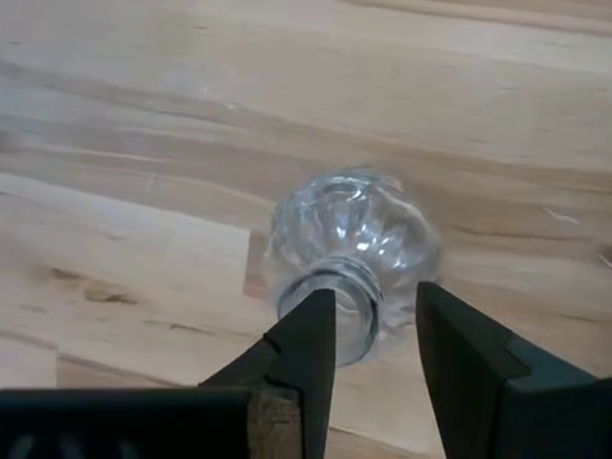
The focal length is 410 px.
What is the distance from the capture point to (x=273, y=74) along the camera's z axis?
177 mm

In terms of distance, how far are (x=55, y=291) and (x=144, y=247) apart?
0.063m

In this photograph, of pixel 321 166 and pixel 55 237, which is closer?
pixel 321 166

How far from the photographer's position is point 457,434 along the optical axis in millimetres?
76

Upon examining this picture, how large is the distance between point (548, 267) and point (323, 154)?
0.104 m

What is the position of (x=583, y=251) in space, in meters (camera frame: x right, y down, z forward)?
(0.110, 0.009, 0.156)

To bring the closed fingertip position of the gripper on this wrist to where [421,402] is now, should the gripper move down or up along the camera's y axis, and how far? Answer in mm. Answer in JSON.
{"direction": "down", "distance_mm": 60}

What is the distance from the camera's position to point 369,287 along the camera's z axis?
16.9 centimetres

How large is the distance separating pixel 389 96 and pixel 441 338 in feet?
0.371

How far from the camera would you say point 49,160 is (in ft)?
0.707

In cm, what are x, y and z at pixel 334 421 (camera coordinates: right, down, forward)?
(1.4, 9.3, 20.0)

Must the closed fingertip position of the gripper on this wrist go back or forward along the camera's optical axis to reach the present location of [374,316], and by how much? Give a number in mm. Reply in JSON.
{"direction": "forward", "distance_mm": 64}

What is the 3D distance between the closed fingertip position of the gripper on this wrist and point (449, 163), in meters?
0.082

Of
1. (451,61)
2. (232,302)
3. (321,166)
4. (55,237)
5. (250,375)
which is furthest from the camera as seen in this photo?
(55,237)

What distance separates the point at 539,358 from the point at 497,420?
0.041ft

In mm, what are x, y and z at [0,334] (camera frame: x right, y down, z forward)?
(-173, 60, 247)

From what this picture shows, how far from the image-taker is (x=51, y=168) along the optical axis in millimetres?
216

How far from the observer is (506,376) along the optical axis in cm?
5.9

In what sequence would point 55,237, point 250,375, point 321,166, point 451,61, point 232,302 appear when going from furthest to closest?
point 55,237 > point 232,302 > point 321,166 > point 451,61 > point 250,375

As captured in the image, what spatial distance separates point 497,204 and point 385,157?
0.049m

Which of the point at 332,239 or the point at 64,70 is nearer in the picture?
the point at 332,239

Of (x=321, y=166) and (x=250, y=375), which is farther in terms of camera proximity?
(x=321, y=166)

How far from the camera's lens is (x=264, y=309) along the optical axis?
0.199m

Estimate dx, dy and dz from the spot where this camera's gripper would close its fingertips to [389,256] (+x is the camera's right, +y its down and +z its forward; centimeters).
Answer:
(1.6, -0.8, 6.1)

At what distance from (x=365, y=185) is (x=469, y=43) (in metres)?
0.067

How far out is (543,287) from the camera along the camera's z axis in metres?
0.162

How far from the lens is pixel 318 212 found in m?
0.173
